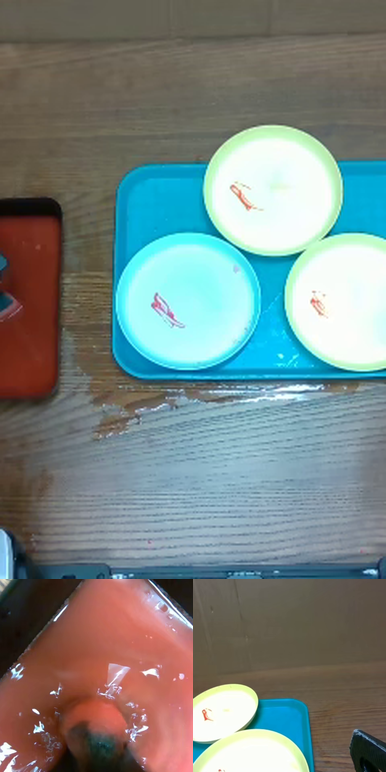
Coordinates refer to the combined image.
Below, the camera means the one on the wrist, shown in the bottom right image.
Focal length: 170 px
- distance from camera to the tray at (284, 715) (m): 0.395
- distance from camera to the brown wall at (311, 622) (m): 0.576
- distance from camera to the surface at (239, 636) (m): 0.597
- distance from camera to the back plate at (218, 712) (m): 0.405
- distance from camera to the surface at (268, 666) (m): 0.643
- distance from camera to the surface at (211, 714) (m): 0.400
